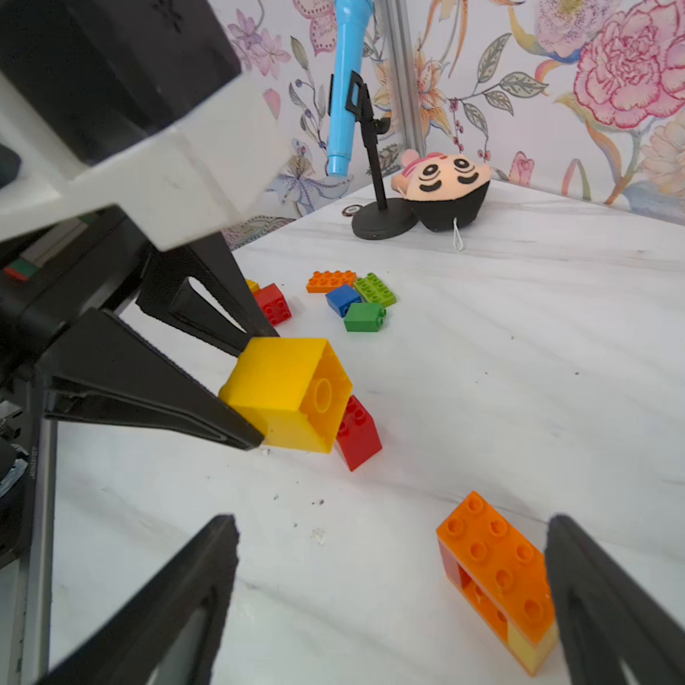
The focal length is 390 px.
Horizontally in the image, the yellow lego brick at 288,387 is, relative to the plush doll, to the left.
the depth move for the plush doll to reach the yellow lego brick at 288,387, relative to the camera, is closer
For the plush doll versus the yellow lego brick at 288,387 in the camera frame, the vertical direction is up.
